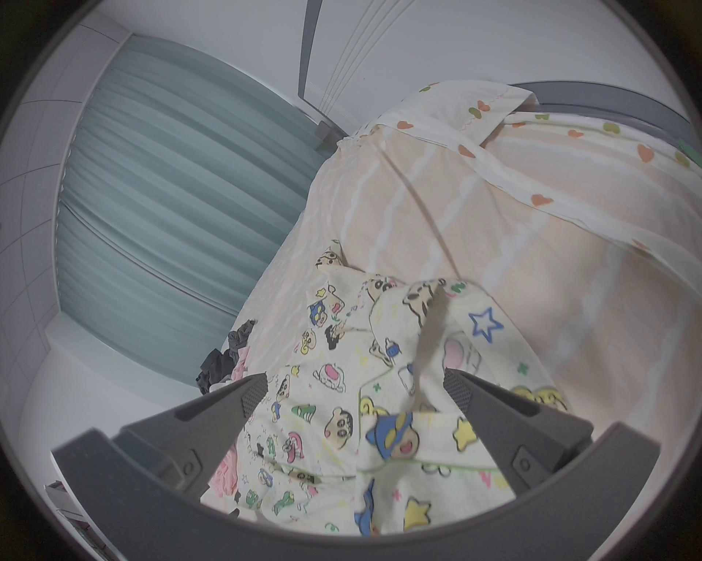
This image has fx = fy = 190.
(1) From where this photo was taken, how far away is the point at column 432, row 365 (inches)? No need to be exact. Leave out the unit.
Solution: 6
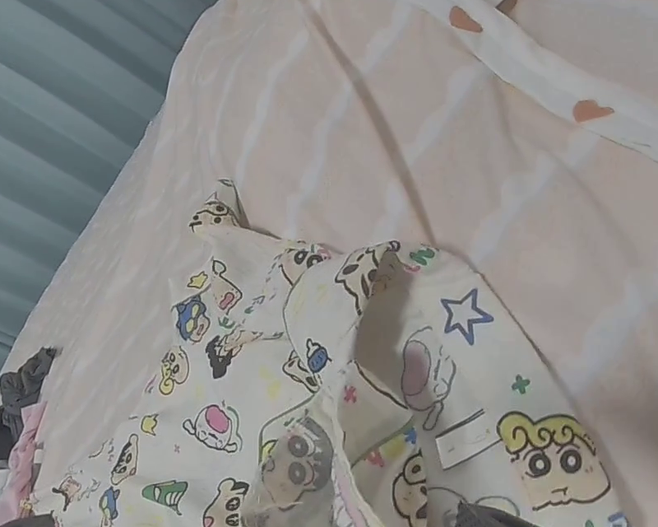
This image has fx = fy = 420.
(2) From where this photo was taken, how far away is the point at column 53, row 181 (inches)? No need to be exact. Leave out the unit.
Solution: 52
